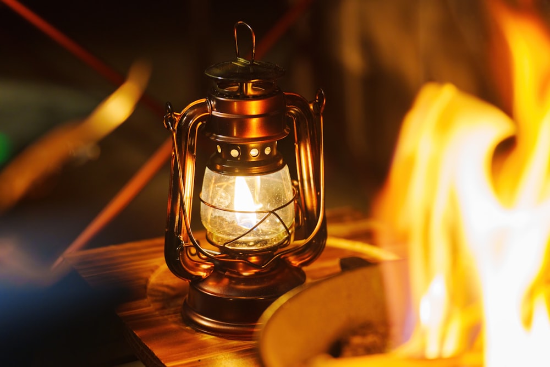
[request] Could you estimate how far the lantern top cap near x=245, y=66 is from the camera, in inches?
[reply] The depth is 34 inches.
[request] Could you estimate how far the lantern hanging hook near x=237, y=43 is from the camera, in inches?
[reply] The depth is 34 inches.
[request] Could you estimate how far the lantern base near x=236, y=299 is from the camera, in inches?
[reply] The depth is 35 inches.
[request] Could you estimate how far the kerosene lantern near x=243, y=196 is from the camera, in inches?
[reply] The depth is 35 inches.
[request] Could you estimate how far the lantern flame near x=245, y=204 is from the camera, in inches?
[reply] The depth is 35 inches.
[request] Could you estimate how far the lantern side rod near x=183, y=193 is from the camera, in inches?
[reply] The depth is 34 inches.
